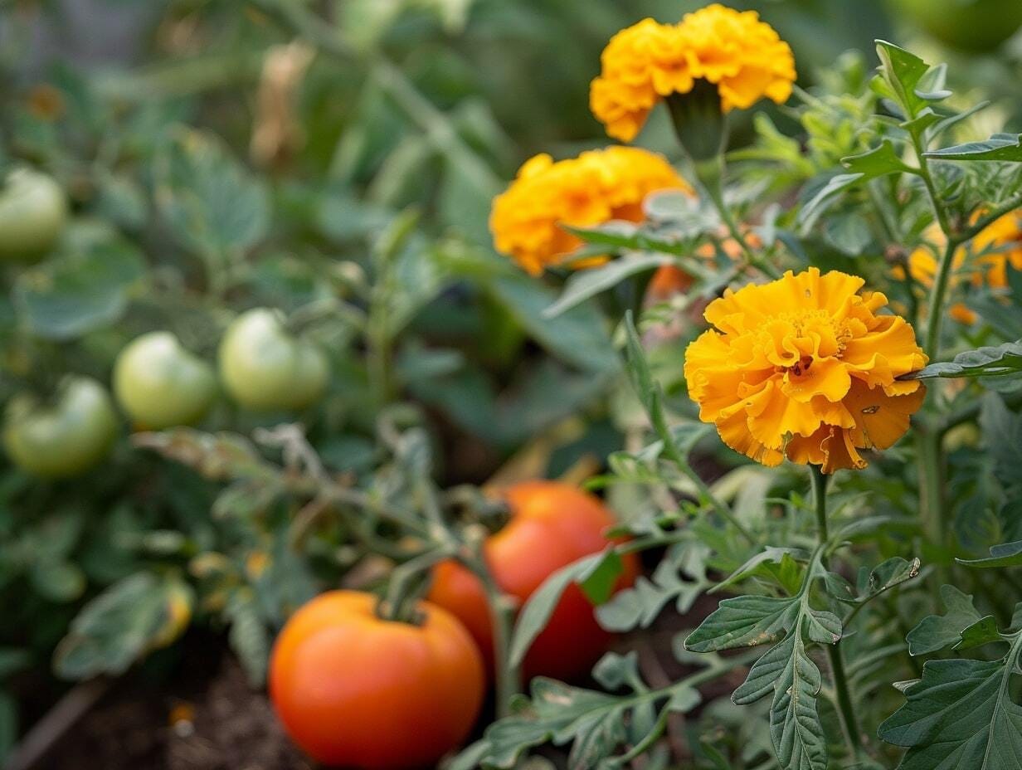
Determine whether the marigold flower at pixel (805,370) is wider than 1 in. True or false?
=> true
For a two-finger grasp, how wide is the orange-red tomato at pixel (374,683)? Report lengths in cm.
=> 8.0 cm
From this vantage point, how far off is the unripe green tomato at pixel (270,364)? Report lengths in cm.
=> 72.3 cm
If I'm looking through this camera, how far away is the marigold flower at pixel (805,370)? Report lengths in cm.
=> 43.2 cm
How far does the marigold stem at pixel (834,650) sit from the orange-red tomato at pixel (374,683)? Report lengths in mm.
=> 205 mm
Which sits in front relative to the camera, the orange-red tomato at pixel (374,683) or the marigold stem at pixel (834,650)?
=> the marigold stem
